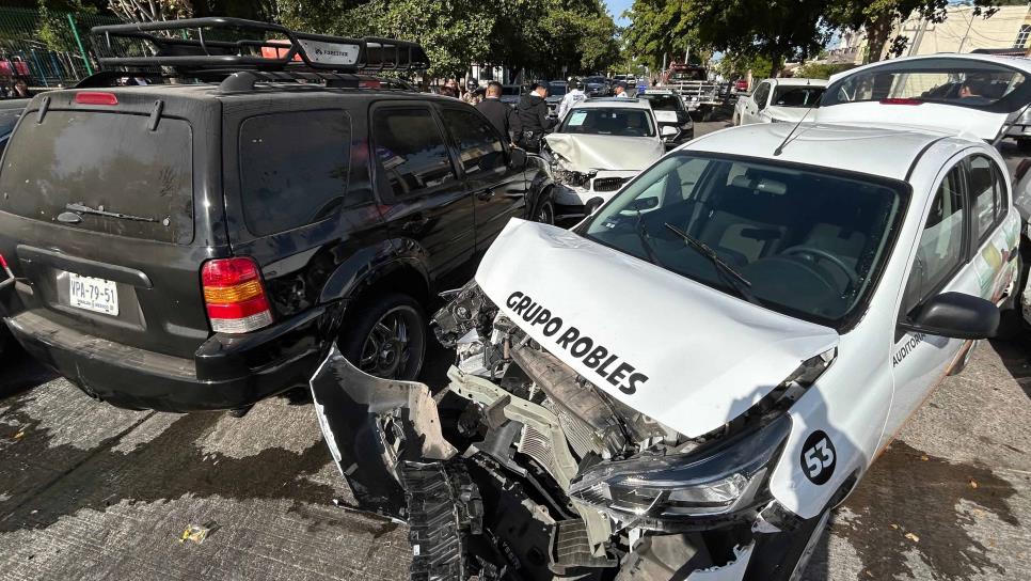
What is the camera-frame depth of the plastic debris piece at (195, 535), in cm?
242.8
